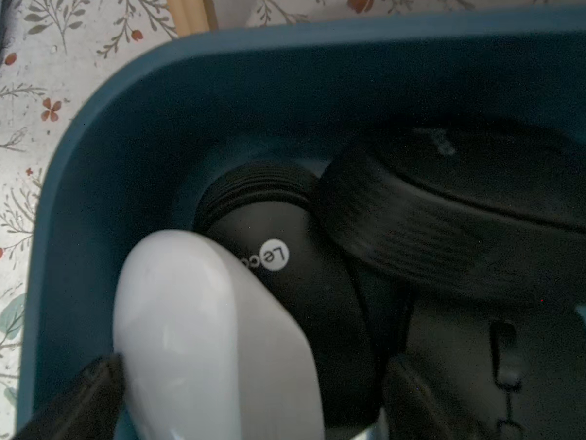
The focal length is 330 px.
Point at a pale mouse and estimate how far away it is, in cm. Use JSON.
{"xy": [216, 350], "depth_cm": 8.0}
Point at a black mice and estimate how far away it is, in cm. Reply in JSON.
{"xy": [313, 284], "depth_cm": 10.4}
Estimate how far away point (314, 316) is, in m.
0.104
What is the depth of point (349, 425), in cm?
10.5
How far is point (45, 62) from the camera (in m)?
0.171
